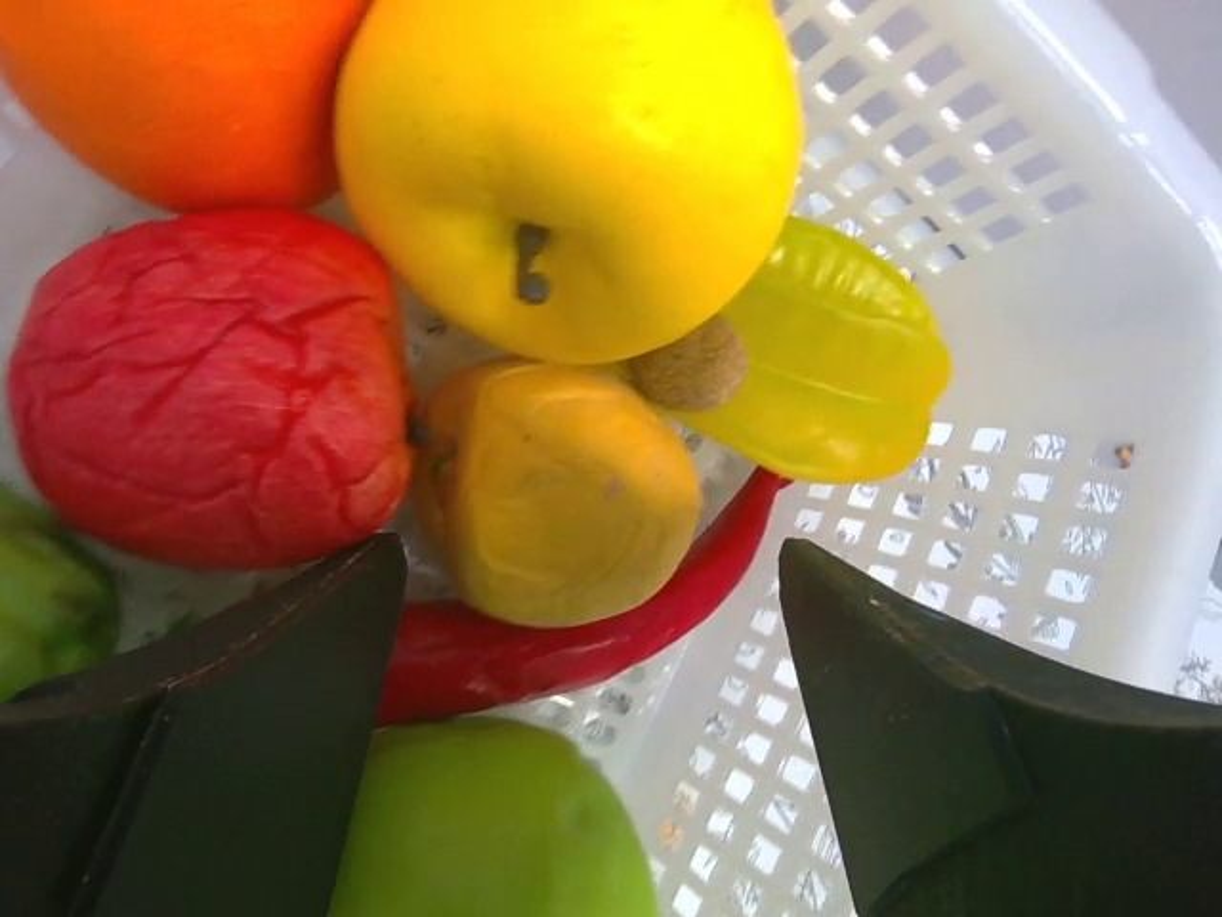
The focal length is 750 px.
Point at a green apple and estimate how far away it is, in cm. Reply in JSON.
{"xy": [482, 812], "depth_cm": 13.4}
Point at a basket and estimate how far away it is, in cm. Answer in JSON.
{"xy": [995, 142], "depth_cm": 15.0}
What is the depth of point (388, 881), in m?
0.125
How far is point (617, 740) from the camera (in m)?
0.214
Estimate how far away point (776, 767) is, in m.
0.186
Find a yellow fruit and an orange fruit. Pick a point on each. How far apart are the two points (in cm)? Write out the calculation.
Yellow fruit: at (608, 142), depth ≈ 10.3 cm
Orange fruit: at (197, 104), depth ≈ 11.1 cm
Gap across the image ≈ 6.2 cm
Depth gap = 11.1 - 10.3 = 0.8 cm
Straight-line distance = sqrt(gap across the image^2 + depth gap^2) = sqrt(6.2^2 + 0.8^2) = 6.3 cm
